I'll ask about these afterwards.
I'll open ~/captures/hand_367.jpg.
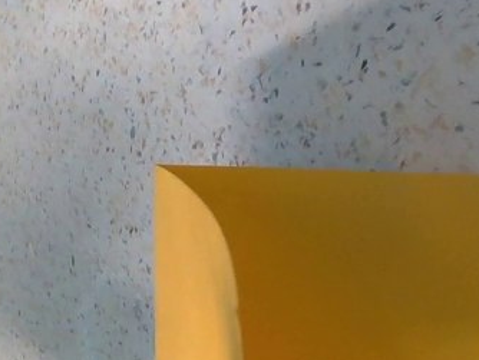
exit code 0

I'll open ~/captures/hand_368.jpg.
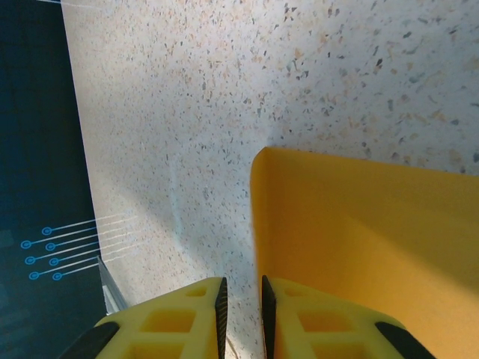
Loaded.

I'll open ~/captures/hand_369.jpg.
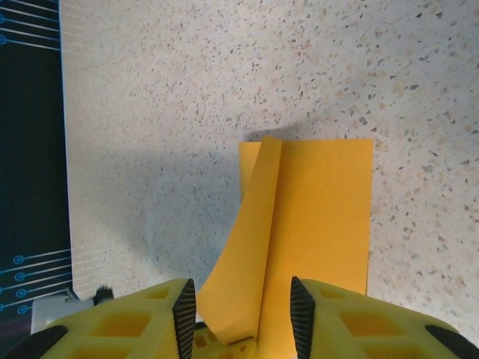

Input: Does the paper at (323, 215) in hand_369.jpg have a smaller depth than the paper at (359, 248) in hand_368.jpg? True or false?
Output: false
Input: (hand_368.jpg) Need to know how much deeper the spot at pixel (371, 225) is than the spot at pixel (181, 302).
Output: 3.5 centimetres
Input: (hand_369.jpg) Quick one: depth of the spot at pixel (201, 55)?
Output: 26.5 centimetres
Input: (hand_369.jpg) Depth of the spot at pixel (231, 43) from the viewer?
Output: 23.6 centimetres
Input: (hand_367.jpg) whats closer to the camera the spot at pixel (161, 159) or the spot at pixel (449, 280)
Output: the spot at pixel (449, 280)
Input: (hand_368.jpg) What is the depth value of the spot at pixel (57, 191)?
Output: 59.2 centimetres
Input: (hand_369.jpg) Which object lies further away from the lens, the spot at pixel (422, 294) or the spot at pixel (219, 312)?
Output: the spot at pixel (219, 312)
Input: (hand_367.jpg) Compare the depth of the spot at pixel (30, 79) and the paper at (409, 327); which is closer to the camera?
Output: the paper at (409, 327)
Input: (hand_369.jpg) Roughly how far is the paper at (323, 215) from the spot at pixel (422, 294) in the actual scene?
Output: 6.3 centimetres
